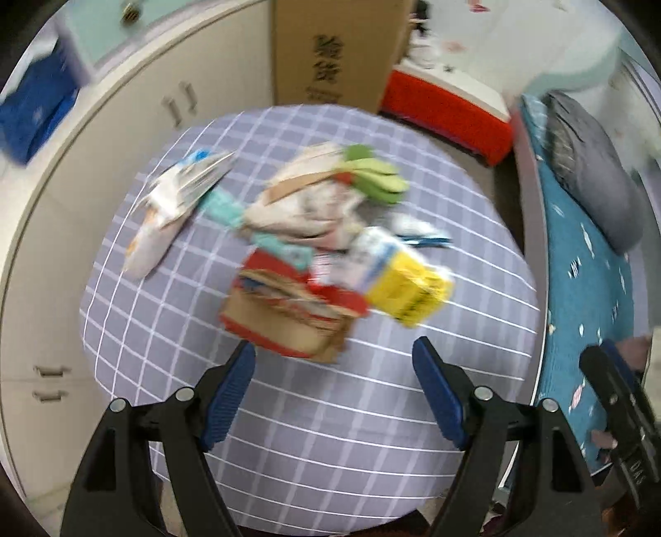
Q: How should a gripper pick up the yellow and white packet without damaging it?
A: Grip it gently by its edges so that it isn't crushed or torn.
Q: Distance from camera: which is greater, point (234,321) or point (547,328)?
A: Point (547,328) is further away.
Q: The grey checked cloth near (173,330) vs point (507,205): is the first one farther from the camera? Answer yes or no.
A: no
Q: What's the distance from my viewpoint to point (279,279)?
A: That's 0.205 m.
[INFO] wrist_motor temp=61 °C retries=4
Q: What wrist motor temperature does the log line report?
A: The log line reports a wrist motor temperature of 61 °C.
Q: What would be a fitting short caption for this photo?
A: Cluttered pile on a checked tablecloth
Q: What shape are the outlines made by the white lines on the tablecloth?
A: The crossing lines form squares.
